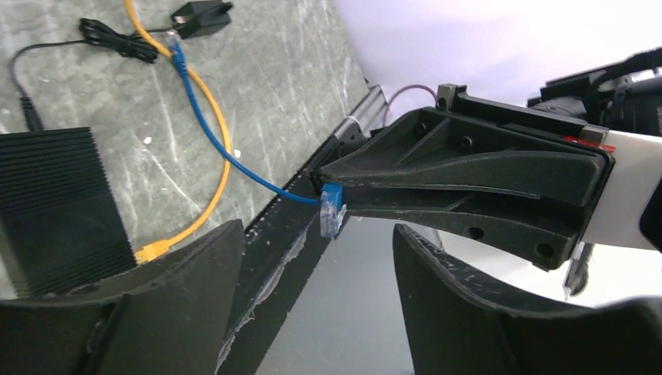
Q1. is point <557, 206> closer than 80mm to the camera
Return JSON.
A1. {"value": false}

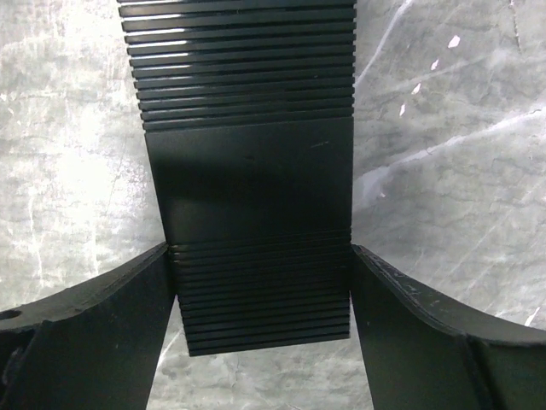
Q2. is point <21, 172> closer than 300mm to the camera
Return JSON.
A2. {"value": true}

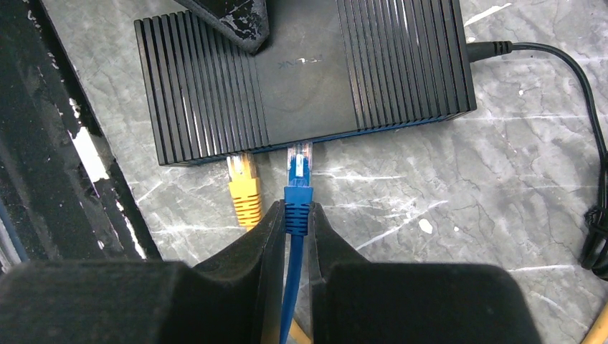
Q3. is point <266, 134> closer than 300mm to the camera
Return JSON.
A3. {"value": true}

